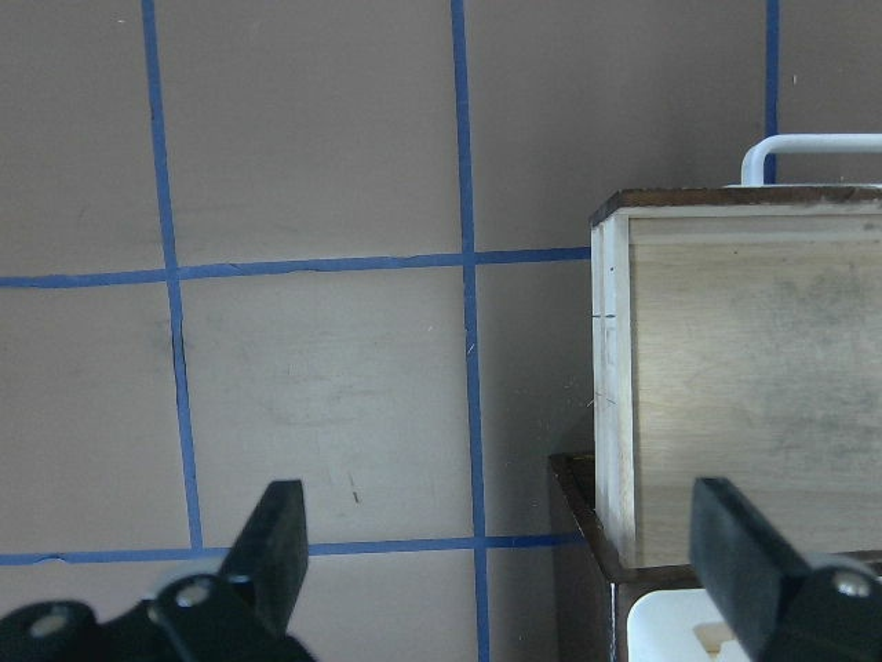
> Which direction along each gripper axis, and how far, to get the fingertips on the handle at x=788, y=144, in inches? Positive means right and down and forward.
(6.8, -3.9, 9.2)
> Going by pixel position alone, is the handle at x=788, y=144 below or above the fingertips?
above
